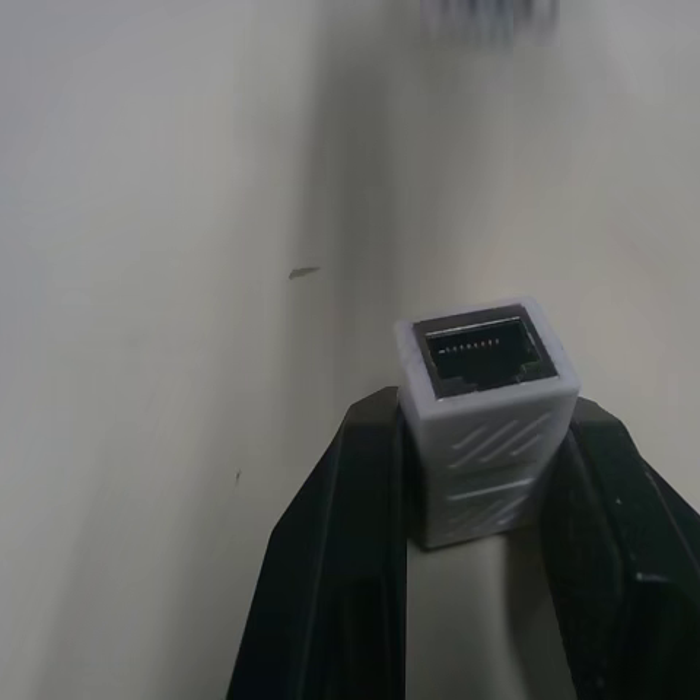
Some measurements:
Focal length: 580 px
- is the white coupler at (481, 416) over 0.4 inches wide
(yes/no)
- yes
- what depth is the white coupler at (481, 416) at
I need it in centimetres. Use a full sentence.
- In camera coordinates, the white coupler at (481, 416) has a depth of 7.1 centimetres.
